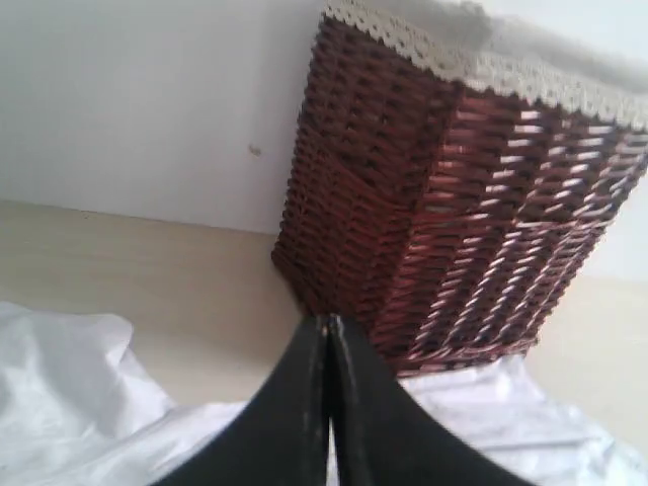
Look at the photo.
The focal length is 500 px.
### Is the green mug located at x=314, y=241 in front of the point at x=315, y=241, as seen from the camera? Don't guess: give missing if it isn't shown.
missing

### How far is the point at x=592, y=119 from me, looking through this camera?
~0.395 metres

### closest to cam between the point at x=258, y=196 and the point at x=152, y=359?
The point at x=152, y=359

